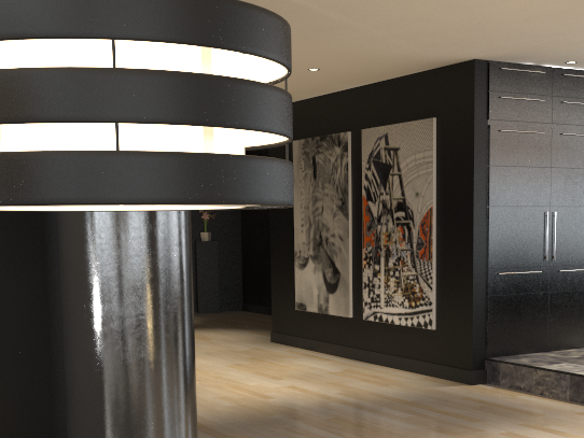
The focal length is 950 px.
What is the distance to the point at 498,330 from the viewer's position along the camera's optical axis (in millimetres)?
8140

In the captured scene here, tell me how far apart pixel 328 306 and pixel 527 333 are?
247 cm

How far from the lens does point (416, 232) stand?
28.5 feet

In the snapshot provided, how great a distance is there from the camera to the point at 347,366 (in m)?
9.24

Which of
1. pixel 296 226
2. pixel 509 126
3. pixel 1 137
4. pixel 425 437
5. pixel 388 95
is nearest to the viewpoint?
pixel 1 137

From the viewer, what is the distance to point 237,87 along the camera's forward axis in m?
1.27

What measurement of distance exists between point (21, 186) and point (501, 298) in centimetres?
733

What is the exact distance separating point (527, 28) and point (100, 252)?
4134mm

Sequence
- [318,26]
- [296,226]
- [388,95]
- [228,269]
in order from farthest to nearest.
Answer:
[228,269] > [296,226] > [388,95] > [318,26]

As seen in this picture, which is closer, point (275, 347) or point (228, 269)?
point (275, 347)

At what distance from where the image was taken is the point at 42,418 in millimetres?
4212

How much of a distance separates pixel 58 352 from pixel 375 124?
5586 millimetres

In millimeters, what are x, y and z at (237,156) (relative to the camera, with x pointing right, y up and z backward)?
(-70, 79, -1266)

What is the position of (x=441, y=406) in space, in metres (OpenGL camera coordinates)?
(1.14, -1.42, -7.10)

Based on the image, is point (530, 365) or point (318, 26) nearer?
point (318, 26)

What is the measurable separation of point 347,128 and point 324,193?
75 cm

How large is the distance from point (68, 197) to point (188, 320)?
9.33 ft

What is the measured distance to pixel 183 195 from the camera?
1.21 m

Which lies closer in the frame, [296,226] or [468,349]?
[468,349]

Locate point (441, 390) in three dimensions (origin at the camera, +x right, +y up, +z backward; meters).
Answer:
(1.25, -1.42, -7.80)

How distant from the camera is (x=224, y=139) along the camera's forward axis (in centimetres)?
136

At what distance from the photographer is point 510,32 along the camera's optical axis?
699cm

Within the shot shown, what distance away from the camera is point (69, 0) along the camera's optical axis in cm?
118
